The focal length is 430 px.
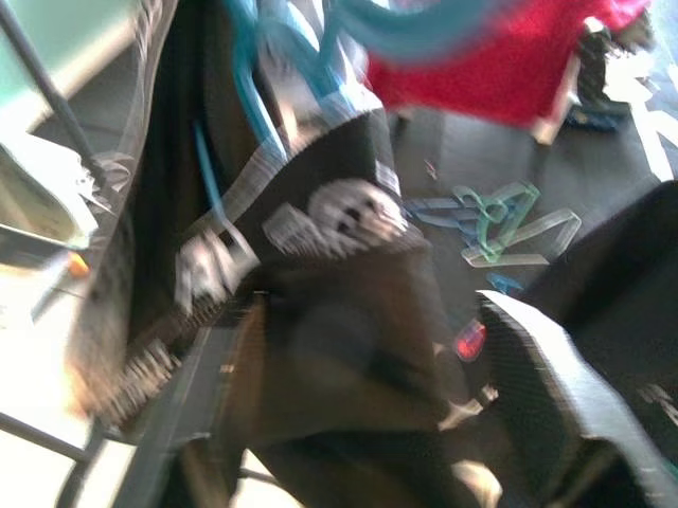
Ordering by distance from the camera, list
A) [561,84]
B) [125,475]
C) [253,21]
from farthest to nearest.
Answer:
[561,84]
[253,21]
[125,475]

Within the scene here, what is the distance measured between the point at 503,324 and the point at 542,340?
1.2 cm

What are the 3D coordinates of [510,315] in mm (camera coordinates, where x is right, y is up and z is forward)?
(38, -15, 95)

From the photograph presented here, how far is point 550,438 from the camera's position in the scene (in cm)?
7.5

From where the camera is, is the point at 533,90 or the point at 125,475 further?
the point at 533,90

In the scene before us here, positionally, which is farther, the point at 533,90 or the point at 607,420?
the point at 533,90

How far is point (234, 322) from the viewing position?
0.091 meters

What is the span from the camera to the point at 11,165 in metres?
0.762

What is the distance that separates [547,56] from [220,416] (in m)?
1.064

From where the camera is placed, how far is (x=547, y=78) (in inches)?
37.17

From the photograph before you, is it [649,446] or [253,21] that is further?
[253,21]

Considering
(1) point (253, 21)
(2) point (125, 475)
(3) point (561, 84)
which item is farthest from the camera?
(3) point (561, 84)

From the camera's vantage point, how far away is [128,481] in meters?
0.065

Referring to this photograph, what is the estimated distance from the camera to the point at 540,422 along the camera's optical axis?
78mm

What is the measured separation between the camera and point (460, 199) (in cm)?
107.7

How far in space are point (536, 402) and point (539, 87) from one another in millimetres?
1050

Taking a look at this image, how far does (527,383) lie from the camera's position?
0.084 meters

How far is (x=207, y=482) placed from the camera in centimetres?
6.9

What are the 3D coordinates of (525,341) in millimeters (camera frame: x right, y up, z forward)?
(38, -19, 86)

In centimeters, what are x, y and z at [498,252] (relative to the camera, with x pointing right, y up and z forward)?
(36.8, -0.9, 98.7)

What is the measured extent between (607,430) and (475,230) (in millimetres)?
1000

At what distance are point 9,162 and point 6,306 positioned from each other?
0.287 meters
